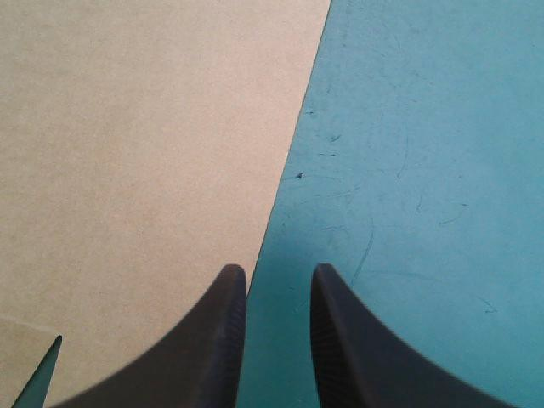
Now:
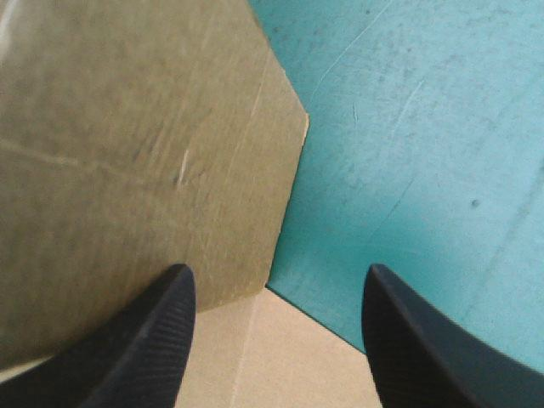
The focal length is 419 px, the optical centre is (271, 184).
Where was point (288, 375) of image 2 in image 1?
[234, 73]
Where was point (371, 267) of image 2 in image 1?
on the gripper
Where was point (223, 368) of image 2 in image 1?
[177, 85]
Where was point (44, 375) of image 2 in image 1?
on the gripper
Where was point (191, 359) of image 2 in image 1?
[146, 86]
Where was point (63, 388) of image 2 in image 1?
on the gripper
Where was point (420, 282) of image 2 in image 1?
out of view
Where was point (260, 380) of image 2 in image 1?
[211, 85]
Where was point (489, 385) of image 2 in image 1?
on the gripper
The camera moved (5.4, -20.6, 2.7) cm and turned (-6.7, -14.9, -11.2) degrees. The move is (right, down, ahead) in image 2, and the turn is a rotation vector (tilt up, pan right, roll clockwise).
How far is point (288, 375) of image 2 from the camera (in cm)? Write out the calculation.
Match in image 1: (234, 73)
Lens distortion: small
With the camera's turn undone = (234, 73) rotated by (6.7, 14.9, 11.2) degrees = (373, 22)
Shift in y = 22 - 375 = -353 px
Pixels from centre = 22 - 184 = -162 px
Depth = (focal length * move down - pixels from centre * move ahead) / shift = (419 * (-20.6) - (-162) * 2.7) / (-353) = (-8631.4 - (-437.4)) / (-353) = -8194 / (-353) = 23.2 cm
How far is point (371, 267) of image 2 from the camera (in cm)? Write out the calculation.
Match in image 1: it moves with the camera, so can't triangulate
Estimated depth ~ 11.6 cm
